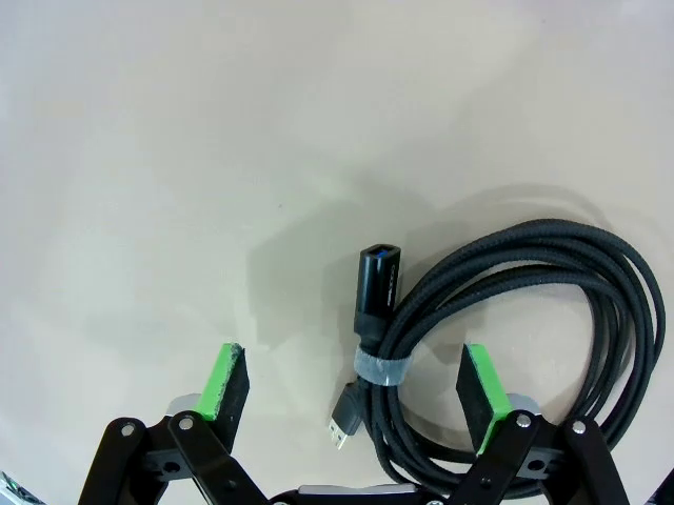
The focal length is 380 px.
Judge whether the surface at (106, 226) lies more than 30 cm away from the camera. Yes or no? no
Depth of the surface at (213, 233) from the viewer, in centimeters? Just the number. 14.8
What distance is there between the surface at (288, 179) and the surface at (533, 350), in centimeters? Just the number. 12.5
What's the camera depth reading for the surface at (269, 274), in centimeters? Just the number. 15.0
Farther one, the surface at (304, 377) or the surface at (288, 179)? surface at (304, 377)
